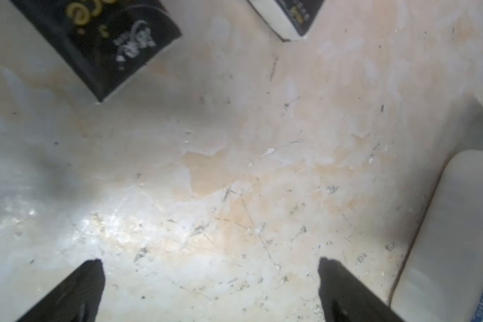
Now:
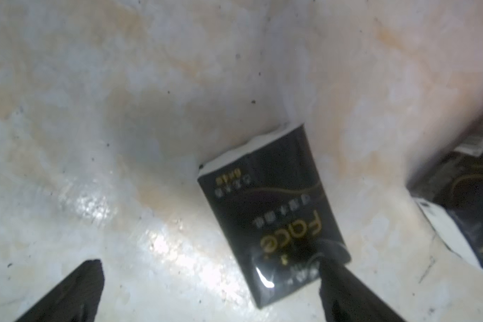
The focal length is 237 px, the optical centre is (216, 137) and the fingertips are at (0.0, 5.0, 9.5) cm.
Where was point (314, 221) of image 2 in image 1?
out of view
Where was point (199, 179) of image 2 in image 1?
out of view
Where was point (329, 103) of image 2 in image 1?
out of view
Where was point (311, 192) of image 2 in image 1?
out of view
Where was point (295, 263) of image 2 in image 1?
[117, 36]
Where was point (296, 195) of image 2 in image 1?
out of view
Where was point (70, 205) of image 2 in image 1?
out of view
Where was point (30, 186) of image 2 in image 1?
out of view
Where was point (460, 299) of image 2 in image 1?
[305, 90]
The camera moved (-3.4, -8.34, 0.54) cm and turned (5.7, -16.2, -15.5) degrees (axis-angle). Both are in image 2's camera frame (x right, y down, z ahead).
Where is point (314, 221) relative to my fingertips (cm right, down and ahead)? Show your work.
Match in image 1: out of view, so can't triangulate
Estimated depth ≈ 9.7 cm
Right of the camera ≈ 4.0 cm
Down from the camera ≈ 3.2 cm
Offset = (right, down, depth) - fingertips = (4.0, 3.2, 9.7) - (0.0, 5.0, 9.5) = (4.0, -1.8, 0.2) cm
Would closing now pinch that exact spot? maybe
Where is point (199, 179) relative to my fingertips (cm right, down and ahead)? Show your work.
Match in image 1: out of view, so can't triangulate
Estimated depth ≈ 9.5 cm
Right of the camera = (x - centre x) * depth / focal length = (199 - 216) * 9.5 / 237 = -0.7 cm
Down from the camera = (y - centre y) * depth / focal length = (179 - 137) * 9.5 / 237 = 1.7 cm
Offset = (right, down, depth) - fingertips = (-0.7, 1.7, 9.5) - (0.0, 5.0, 9.5) = (-0.7, -3.3, 0.0) cm
Would closing now pinch that exact spot? no
